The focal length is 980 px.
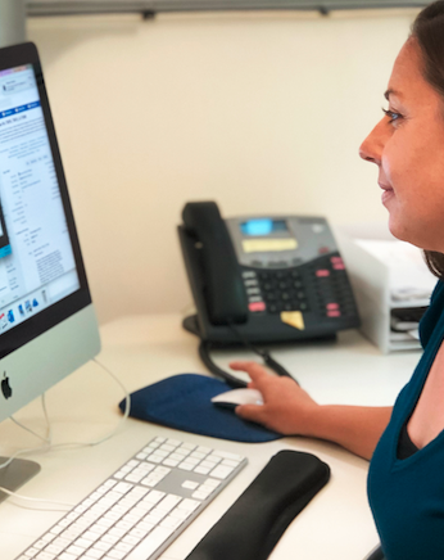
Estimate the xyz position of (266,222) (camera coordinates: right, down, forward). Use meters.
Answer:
(0.08, -0.10, 1.71)

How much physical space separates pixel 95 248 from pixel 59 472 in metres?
0.76

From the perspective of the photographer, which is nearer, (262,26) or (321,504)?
(321,504)

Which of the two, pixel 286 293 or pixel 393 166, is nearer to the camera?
pixel 393 166

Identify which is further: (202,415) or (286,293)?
(286,293)

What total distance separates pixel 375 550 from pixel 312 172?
1010 millimetres

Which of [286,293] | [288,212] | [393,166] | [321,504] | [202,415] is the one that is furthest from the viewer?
[288,212]

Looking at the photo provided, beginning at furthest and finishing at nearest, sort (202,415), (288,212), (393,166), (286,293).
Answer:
(288,212)
(286,293)
(202,415)
(393,166)

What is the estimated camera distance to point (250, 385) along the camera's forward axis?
4.57ft

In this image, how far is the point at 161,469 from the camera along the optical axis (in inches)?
45.0

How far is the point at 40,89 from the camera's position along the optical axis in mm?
1223

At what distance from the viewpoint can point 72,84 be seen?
1.76 metres

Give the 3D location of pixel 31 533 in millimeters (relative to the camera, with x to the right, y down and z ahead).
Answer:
(-199, 265, 1003)

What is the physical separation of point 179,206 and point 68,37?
0.36 m

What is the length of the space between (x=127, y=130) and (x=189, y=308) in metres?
0.35

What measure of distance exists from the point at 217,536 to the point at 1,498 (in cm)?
25

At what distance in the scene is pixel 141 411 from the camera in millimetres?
1313

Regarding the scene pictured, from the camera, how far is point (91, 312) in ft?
4.26

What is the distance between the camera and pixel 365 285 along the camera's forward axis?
1.64 meters

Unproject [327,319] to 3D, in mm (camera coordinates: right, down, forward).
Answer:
(172, 64, 1594)

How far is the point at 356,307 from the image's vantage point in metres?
1.61

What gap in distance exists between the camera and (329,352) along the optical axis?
1595 millimetres

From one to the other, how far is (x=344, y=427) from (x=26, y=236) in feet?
1.51
